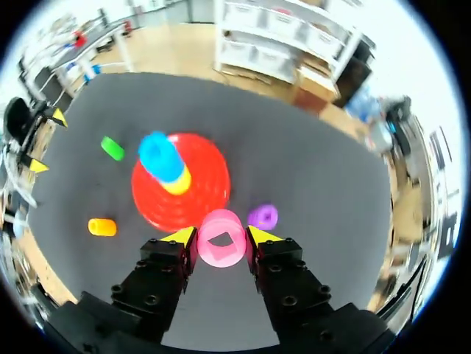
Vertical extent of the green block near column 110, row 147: 52 mm
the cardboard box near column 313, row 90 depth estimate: 1042 mm
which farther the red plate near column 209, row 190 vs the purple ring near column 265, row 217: the red plate
